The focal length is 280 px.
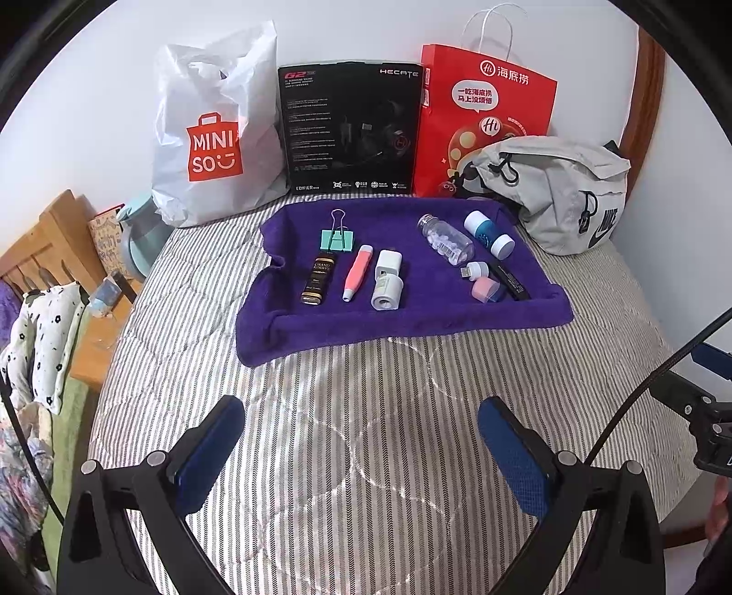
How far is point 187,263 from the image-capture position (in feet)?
1.191

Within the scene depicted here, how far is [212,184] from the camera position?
13.57 inches

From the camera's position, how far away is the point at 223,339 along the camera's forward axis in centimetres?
28.5

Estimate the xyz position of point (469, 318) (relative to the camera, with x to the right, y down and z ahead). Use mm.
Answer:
(109, 1, 269)

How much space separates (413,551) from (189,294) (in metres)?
0.385

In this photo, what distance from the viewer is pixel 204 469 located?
0.071m

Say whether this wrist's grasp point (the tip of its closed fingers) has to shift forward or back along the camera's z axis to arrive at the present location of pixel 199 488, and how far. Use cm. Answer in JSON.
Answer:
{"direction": "back", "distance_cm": 6.5}

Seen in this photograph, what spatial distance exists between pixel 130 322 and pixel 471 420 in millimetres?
441

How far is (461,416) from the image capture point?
0.235m

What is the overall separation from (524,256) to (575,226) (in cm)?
11.9

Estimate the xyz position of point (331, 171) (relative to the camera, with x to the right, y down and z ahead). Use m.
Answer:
(-0.050, -0.243, 0.422)

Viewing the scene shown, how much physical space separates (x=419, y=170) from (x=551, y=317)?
309mm

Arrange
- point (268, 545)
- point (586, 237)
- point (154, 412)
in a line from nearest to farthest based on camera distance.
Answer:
point (268, 545) → point (154, 412) → point (586, 237)

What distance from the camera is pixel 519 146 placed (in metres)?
0.292

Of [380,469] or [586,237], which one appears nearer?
[380,469]

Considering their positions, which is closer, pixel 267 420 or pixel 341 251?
pixel 267 420

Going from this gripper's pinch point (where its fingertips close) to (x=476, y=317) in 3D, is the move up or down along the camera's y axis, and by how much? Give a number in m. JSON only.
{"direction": "up", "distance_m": 0.035}

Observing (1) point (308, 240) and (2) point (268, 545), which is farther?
(1) point (308, 240)

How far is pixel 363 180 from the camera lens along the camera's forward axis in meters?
0.436

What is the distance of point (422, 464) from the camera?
210 millimetres

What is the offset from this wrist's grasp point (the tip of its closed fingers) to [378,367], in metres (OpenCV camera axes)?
(0.016, 0.013, 0.136)

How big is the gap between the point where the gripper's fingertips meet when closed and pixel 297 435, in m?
0.130

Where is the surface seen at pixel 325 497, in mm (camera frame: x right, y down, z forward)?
(-30, 146, 194)

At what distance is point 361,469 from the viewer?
0.208 metres

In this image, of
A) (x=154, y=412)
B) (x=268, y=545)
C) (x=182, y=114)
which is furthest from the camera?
(x=182, y=114)

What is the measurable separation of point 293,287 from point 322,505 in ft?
0.760

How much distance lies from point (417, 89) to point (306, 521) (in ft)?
1.741
